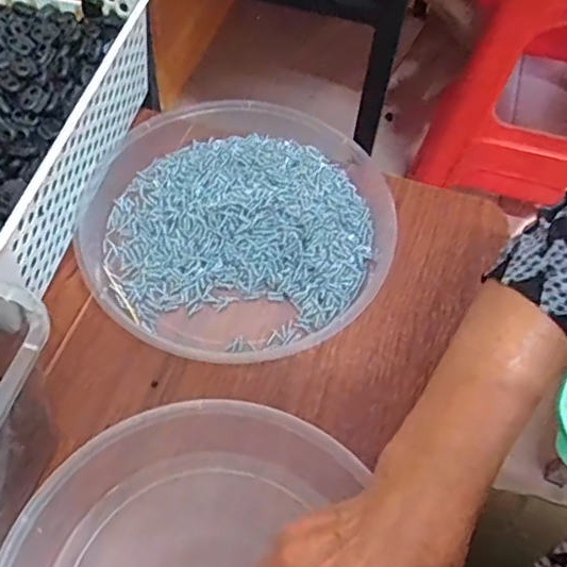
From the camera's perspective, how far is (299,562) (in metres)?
0.318

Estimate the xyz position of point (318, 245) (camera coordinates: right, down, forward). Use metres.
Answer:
(0.026, -0.029, 0.477)

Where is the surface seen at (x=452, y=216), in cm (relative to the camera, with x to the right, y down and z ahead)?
(13.7, -5.6, 52.7)

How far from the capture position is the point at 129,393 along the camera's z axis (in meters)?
0.436

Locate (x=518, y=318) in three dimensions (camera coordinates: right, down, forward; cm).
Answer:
(12.5, 1.8, 35.1)

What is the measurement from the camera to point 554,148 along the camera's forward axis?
108.3 centimetres

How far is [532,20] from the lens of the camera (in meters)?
1.004

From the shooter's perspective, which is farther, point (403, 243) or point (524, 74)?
point (524, 74)

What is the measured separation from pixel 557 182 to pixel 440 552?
0.969 m

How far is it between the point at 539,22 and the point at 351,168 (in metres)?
0.686

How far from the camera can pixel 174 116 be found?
0.523 m

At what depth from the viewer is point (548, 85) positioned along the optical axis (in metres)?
1.626

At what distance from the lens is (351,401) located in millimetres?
441

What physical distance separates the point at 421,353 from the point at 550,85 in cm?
141.0

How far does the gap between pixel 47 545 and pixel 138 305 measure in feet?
0.535

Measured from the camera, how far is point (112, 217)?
50.3 cm

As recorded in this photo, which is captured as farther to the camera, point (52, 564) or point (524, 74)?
point (524, 74)

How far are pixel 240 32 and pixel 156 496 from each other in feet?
4.467

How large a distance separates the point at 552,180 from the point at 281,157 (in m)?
0.788

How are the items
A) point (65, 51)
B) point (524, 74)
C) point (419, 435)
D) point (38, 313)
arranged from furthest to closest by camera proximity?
point (524, 74), point (65, 51), point (419, 435), point (38, 313)

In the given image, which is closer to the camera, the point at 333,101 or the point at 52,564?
the point at 52,564

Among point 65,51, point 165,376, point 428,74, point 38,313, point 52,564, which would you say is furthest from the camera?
point 428,74

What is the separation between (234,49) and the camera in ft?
5.216
